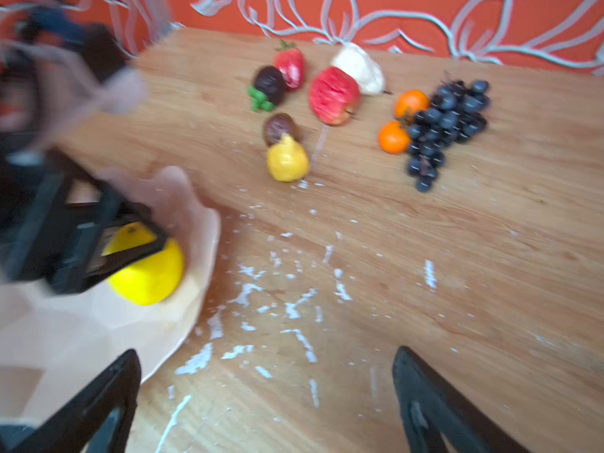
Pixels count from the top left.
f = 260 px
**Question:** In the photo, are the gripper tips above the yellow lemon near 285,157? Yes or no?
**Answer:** no

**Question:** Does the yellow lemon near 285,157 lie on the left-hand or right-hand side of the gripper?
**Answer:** right

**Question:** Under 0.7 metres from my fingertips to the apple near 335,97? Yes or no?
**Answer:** yes

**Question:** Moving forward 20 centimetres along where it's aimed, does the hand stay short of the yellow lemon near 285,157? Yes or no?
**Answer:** yes

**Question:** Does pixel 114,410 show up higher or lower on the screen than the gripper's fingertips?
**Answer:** lower

